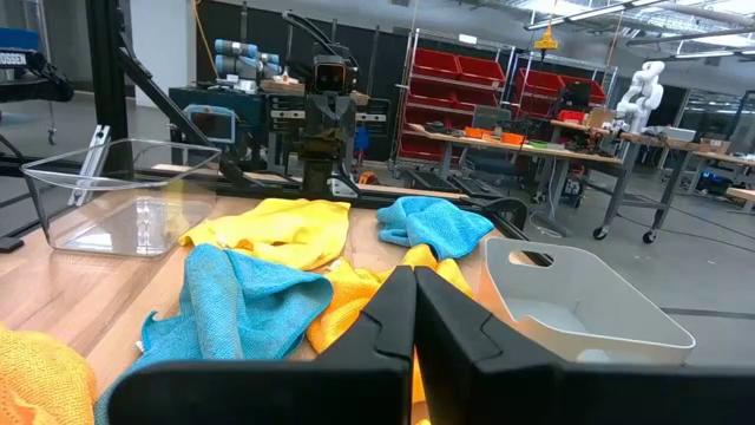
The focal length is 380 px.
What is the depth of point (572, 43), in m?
4.653
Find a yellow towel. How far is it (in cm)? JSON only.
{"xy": [355, 282], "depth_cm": 39.3}
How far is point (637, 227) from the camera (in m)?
3.879
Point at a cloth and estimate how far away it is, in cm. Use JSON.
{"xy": [289, 231], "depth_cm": 50.3}
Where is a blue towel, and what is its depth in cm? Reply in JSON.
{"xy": [422, 220], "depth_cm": 61.3}
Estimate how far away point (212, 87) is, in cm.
256.6
